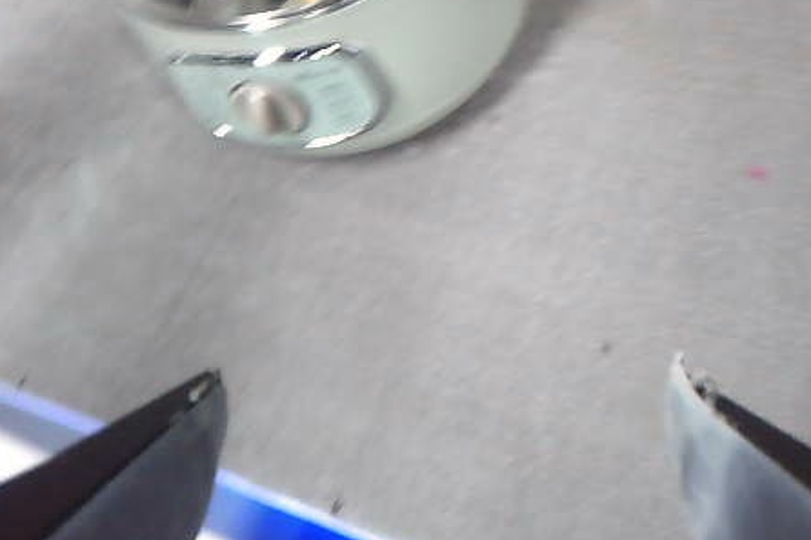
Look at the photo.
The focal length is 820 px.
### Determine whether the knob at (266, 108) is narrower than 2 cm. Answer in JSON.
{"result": false}

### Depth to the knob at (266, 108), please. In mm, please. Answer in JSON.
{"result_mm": 439}

